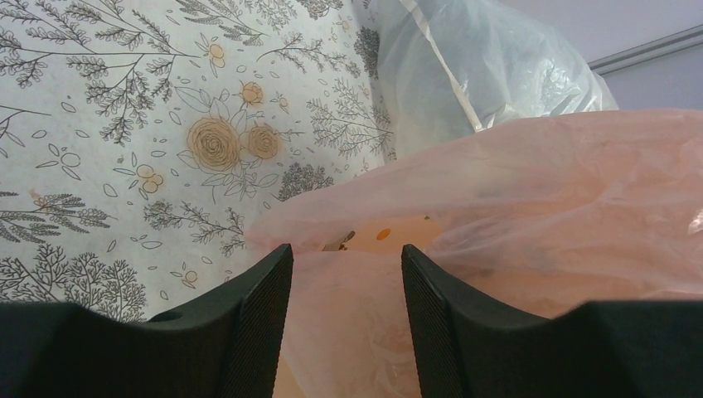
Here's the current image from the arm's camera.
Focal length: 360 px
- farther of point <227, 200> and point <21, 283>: Point <227, 200>
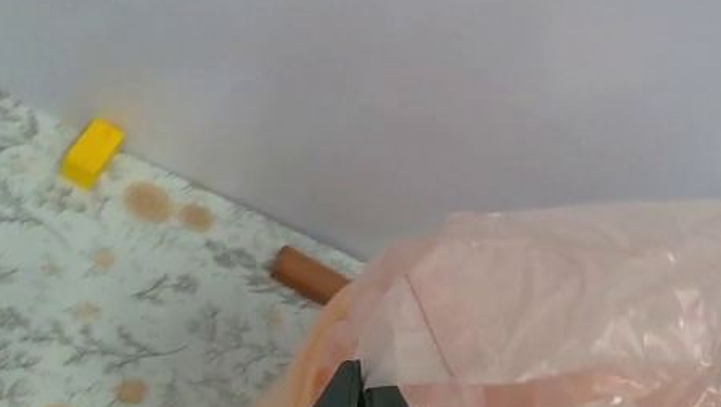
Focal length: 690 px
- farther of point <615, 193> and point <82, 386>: Point <615, 193>
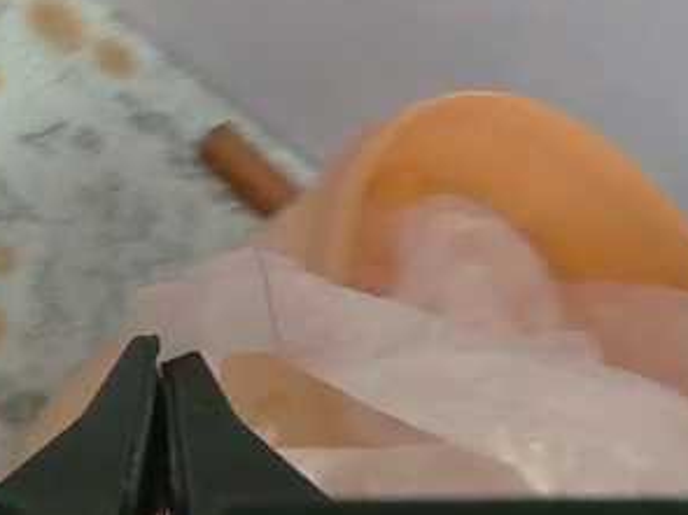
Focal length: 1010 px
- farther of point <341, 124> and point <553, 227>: Point <341, 124>
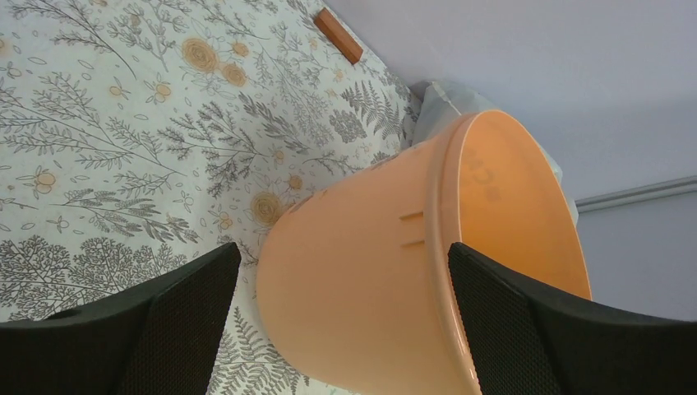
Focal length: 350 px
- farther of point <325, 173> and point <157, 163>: Point <325, 173>
